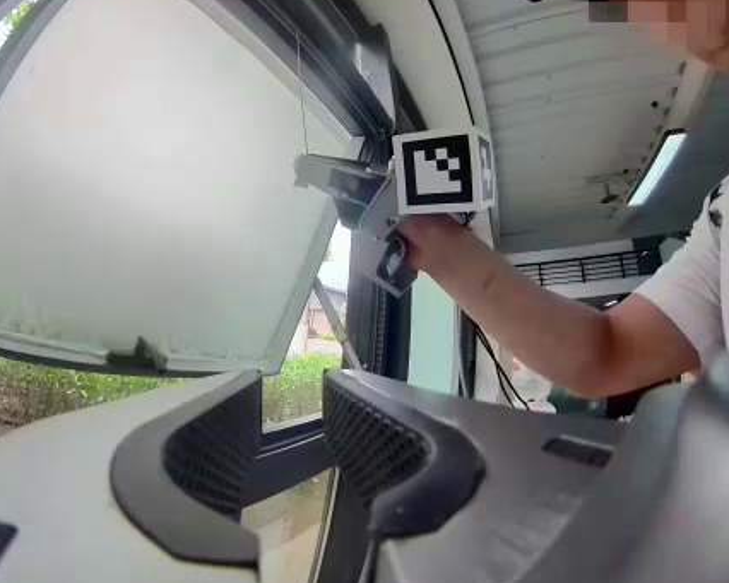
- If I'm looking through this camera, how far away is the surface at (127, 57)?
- about 19.7 centimetres
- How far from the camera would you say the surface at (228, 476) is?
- about 8.4 centimetres
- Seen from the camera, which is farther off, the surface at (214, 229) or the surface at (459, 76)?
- the surface at (459, 76)
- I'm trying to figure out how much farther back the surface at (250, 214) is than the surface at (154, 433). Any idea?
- about 48.1 centimetres
